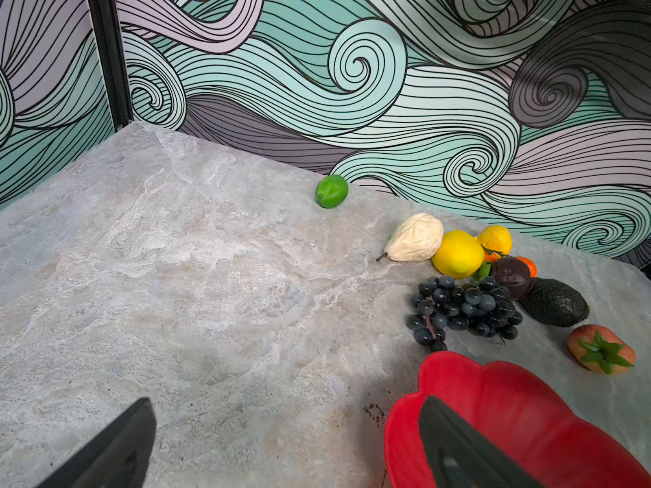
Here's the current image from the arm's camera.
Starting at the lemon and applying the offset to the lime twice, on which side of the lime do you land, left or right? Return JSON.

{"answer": "left"}

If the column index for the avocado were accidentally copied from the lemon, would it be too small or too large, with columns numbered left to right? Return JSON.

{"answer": "too small"}

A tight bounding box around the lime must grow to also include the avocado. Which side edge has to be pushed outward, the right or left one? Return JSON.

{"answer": "right"}

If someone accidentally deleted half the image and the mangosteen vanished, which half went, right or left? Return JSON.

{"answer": "right"}

